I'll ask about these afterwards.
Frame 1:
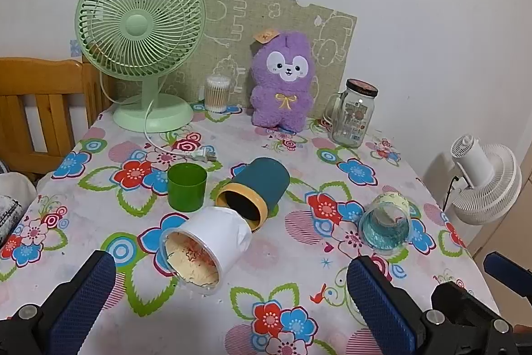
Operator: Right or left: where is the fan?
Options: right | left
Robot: left
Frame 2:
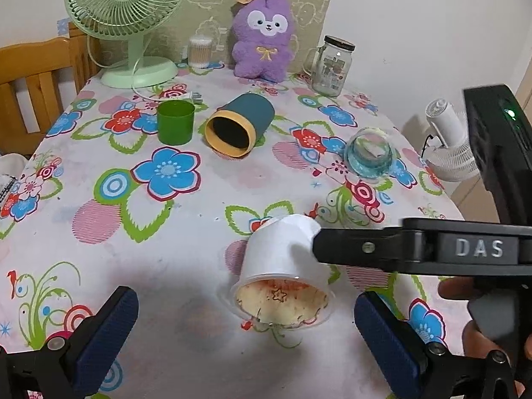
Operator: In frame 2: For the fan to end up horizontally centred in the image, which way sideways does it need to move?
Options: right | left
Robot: left
